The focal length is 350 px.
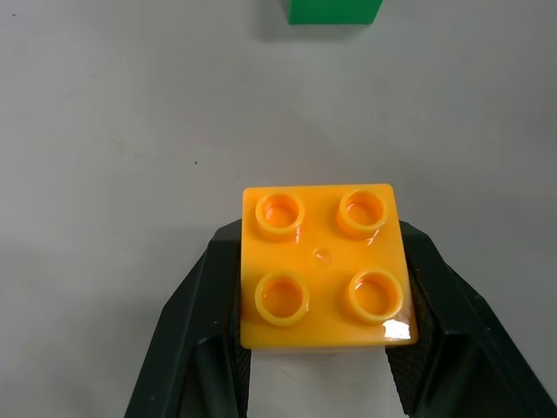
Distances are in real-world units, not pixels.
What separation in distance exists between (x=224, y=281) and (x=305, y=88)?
0.091 m

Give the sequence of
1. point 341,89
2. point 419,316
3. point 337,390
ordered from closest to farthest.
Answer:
1. point 419,316
2. point 337,390
3. point 341,89

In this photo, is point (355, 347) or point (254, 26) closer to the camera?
point (355, 347)

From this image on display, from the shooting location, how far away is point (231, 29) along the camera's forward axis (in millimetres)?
139

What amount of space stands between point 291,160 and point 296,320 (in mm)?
70

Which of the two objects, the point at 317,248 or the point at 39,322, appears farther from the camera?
the point at 39,322

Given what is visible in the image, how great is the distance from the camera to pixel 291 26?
0.140 m

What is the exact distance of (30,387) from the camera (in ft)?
0.331

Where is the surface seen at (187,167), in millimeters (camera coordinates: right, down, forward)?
(-33, -15, 122)

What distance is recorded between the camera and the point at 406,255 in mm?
76

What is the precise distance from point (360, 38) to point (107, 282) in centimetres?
13.2

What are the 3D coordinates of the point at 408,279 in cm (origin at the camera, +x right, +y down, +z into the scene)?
(2.7, 1.5, 7.1)

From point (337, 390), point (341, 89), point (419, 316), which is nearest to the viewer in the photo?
point (419, 316)

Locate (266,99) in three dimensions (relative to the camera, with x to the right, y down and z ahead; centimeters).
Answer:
(-0.5, -4.1, 13.0)

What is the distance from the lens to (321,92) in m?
0.132

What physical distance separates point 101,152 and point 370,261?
4.06 inches

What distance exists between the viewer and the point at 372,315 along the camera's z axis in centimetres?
6.4

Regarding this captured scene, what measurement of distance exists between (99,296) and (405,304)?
3.61 inches

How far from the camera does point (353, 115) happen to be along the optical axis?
12.9 centimetres

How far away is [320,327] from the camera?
2.62 inches

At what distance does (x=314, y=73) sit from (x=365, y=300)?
97 millimetres

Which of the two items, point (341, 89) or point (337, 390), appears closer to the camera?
point (337, 390)

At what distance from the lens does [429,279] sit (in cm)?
6.8
